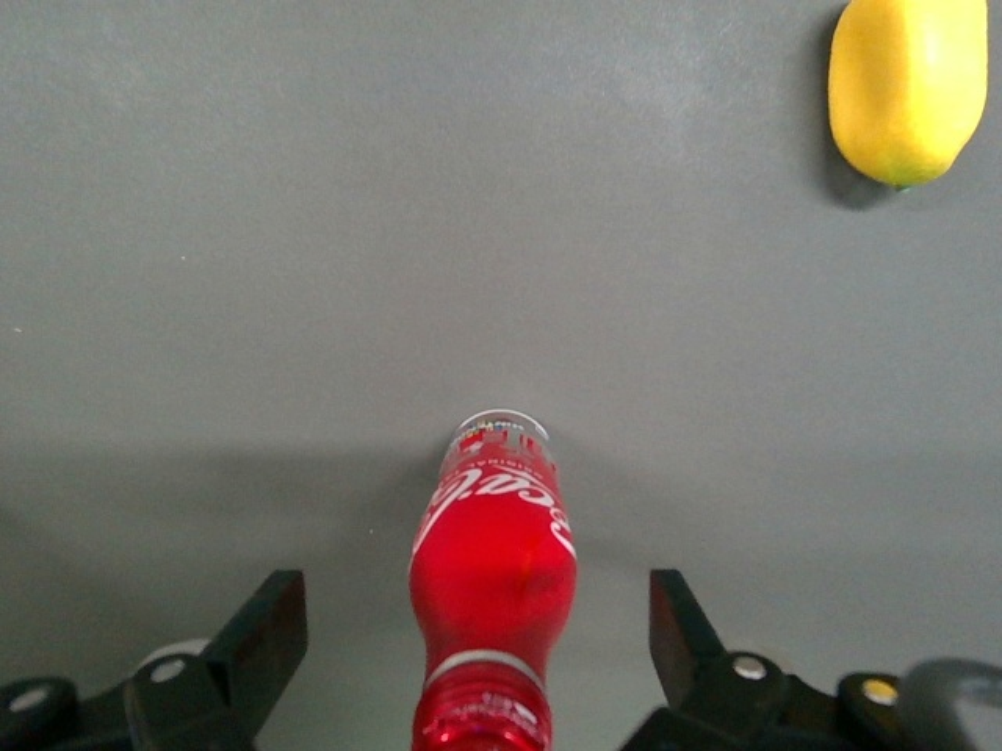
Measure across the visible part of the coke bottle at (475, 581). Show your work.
Physical span ≈ 4.4 cm
Opposite edges: (410, 581), (575, 581)
Span in the image = 575 - 410 = 165 px
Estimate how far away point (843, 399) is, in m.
0.289
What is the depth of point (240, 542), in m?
0.293
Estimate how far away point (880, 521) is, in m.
0.300
